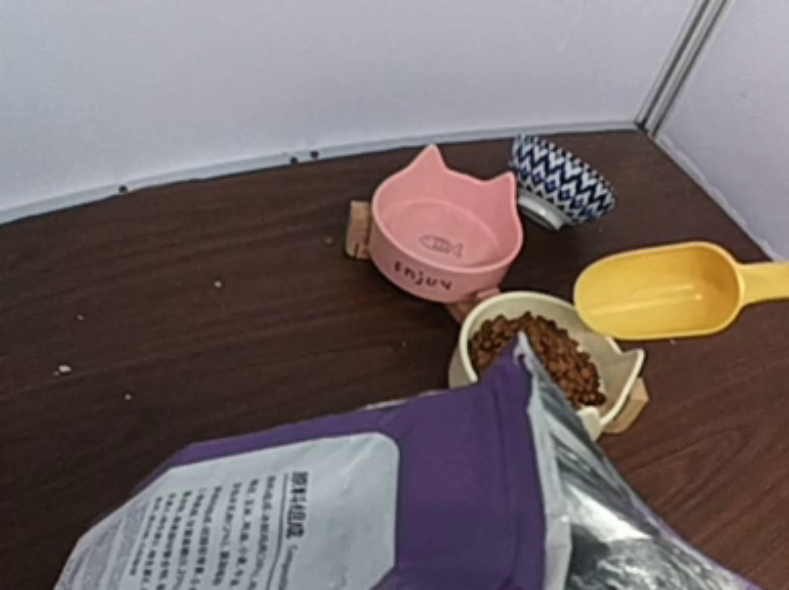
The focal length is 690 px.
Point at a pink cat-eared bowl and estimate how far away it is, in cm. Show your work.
Location: (447, 228)
Opposite edges: (371, 202), (516, 253)
Apparent size = √((516 - 371)² + (253 - 202)²) = 154 px
Physical size ≈ 12.7 cm
Distance = focal length × physical size / apparent size = 690 × 12.7 / 154 = 56.9 cm
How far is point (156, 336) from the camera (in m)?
0.456
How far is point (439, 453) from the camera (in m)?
0.154
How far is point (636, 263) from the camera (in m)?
0.442
